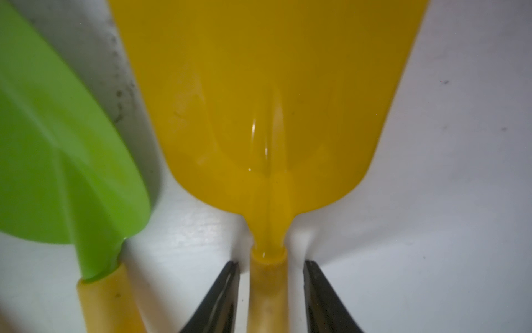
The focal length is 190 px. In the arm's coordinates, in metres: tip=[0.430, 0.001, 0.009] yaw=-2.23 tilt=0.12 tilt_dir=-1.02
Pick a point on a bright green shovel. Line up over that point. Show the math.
Bright green shovel: pixel (74, 196)
Spot straight below the gripper: (266, 272)
Error right in the picture ≈ -0.076 m
Error up in the picture ≈ 0.043 m
Picture right, in the arm's axes = (cos(yaw), sin(yaw)) = (cos(-2.23), sin(-2.23)) = (-0.612, -0.790)
Picture up, in the arm's axes = (-sin(yaw), cos(yaw)) = (0.790, -0.612)
Move = error right × picture right + error up × picture up = -0.076 × (-0.612, -0.790) + 0.043 × (0.790, -0.612) = (0.080, 0.034) m
Target = tip + move = (0.430, 0.001) + (0.080, 0.034) = (0.510, 0.035) m
Distance to move = √(0.080² + 0.034²) = 0.087 m
Already lined up (within 0.02 m)? 0.087 ≥ 0.02, so no
